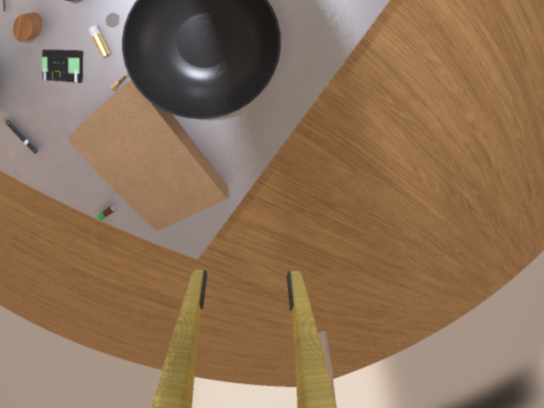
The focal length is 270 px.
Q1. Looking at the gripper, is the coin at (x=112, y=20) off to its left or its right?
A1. Left

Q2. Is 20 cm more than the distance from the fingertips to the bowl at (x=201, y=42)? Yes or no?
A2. No

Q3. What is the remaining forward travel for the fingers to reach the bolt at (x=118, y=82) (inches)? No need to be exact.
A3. Roughly 12 in

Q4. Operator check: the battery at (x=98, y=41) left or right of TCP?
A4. Left

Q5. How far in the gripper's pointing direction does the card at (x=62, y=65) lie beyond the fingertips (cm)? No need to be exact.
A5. Roughly 30 cm

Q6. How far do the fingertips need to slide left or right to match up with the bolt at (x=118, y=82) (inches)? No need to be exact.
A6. Left by 8 in

